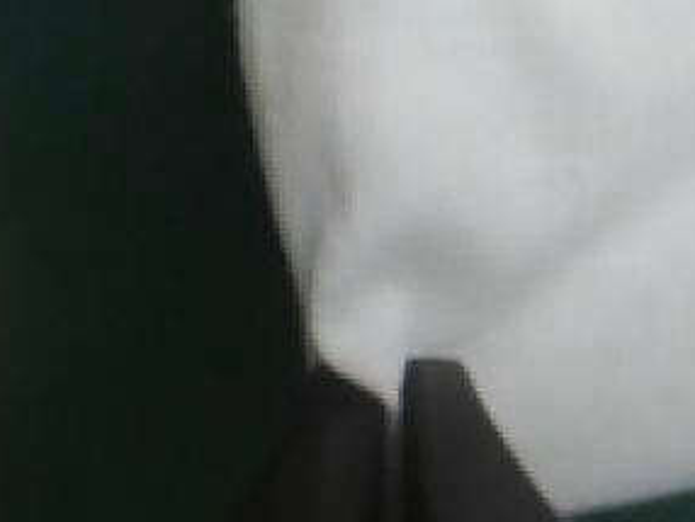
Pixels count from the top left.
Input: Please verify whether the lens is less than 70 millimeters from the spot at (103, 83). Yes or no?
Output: No.
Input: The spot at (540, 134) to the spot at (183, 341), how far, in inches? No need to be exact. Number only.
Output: 2
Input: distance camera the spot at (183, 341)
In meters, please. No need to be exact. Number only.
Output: 0.15
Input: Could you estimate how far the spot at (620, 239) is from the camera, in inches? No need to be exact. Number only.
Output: 6
